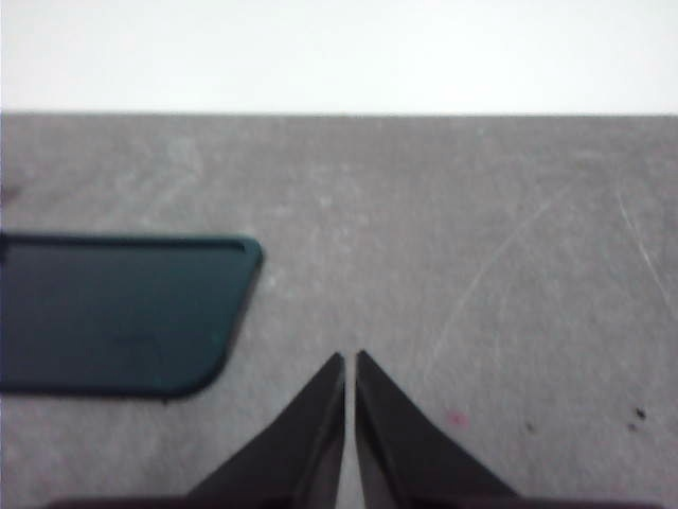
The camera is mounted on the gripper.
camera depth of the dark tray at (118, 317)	0.32 m
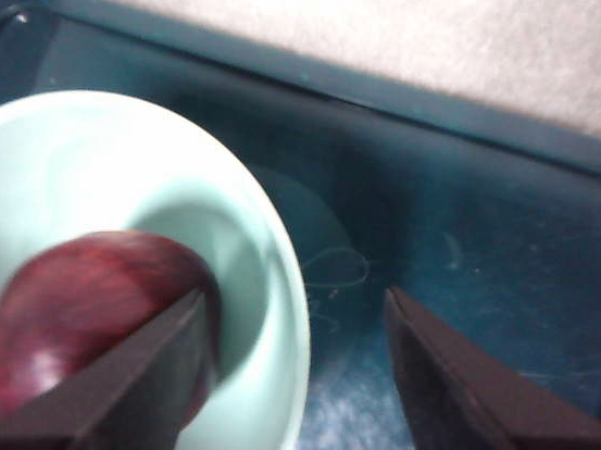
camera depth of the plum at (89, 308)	0.11 m
